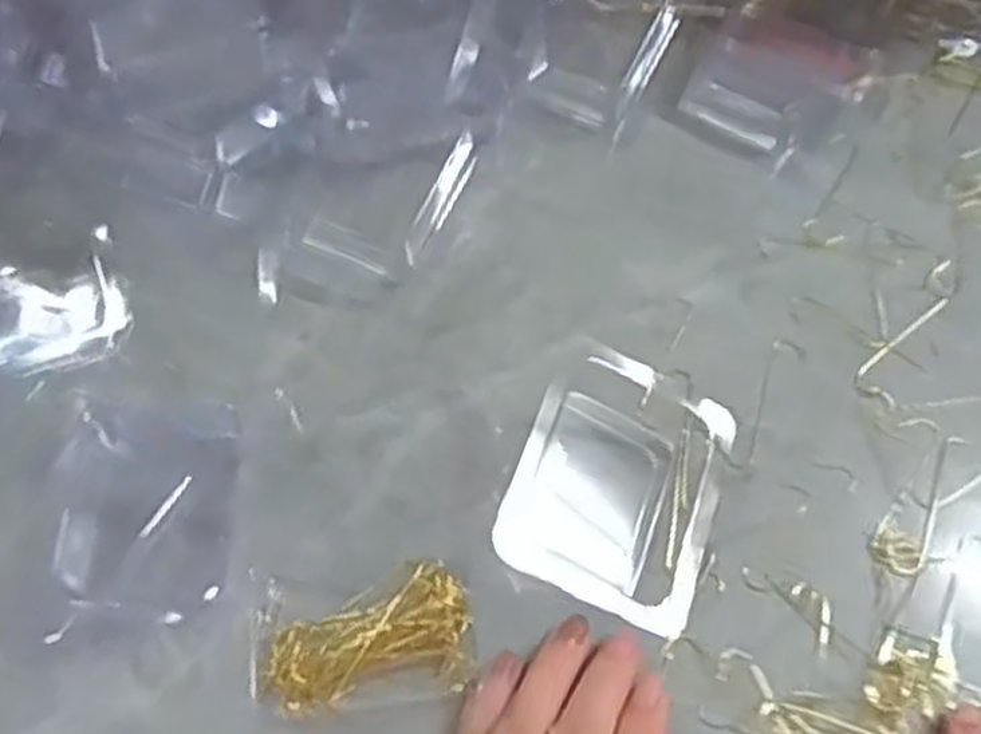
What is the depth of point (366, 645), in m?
0.359
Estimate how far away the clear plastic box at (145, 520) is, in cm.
39.0
